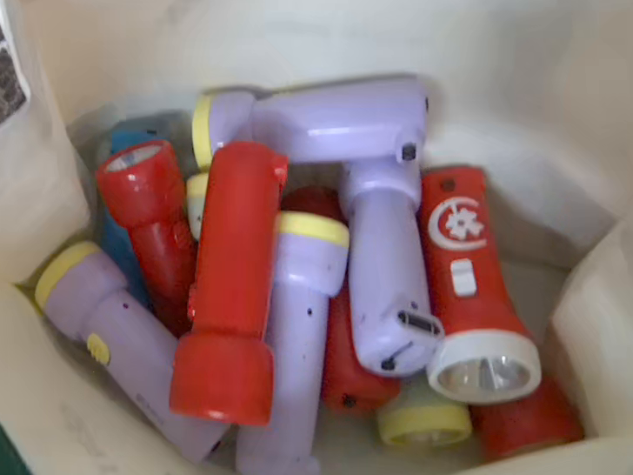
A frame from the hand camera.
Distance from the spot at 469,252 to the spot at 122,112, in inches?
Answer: 7.8 in
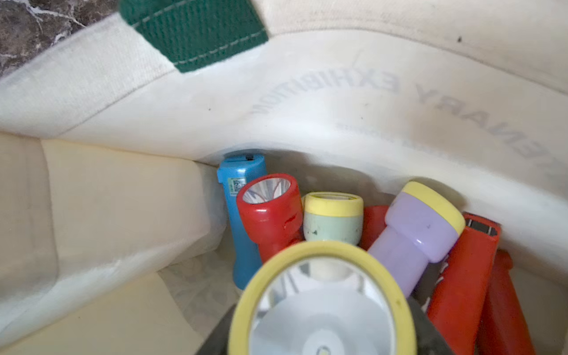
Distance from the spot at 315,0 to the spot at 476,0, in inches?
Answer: 1.8 in
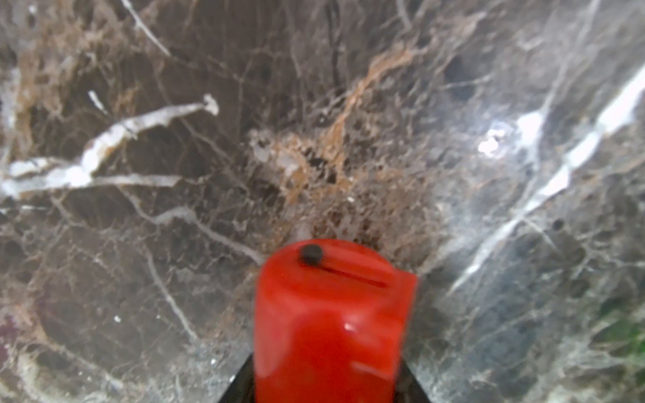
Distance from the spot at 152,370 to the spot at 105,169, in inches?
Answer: 3.0 in
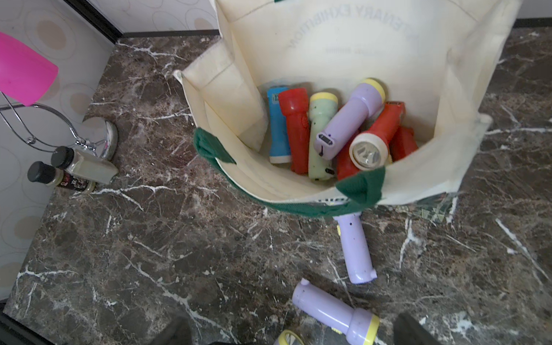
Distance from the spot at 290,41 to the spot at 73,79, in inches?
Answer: 26.8 in
